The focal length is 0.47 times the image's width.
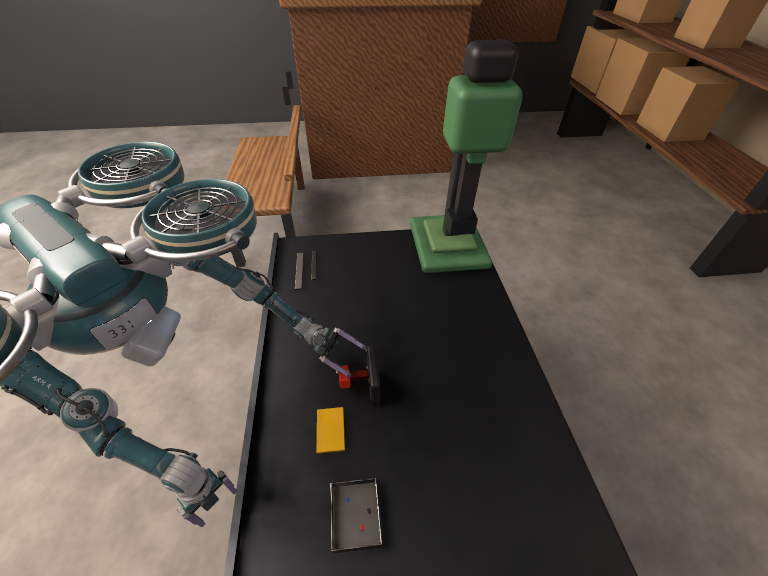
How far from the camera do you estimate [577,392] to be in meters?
2.092

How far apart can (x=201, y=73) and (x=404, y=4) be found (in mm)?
2588

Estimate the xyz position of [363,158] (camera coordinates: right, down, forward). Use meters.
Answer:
(-0.192, -1.215, 3.548)

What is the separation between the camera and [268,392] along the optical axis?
1204 mm

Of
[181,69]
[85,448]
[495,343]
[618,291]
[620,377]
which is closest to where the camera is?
[495,343]

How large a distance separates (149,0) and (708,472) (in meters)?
5.579

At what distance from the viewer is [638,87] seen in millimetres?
3137

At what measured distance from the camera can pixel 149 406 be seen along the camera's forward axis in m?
2.019

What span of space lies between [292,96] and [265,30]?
2.202ft

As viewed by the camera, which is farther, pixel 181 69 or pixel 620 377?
pixel 181 69

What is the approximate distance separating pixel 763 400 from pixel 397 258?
218.7 centimetres

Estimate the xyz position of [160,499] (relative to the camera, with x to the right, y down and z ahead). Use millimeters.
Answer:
(-1010, 956, 1708)

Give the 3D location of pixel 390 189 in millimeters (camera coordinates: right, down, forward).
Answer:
(61, -921, 3534)

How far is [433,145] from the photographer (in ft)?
11.592

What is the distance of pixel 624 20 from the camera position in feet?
10.530

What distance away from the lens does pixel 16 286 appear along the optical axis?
2629 mm

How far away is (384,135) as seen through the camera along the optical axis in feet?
11.196

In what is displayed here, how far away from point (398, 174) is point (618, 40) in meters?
2.181

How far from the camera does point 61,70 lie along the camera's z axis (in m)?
3.960

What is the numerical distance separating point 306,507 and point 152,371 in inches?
64.59

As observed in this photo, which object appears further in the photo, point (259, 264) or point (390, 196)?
point (390, 196)

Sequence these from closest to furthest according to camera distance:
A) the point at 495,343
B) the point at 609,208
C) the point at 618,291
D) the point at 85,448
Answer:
the point at 495,343 → the point at 85,448 → the point at 618,291 → the point at 609,208
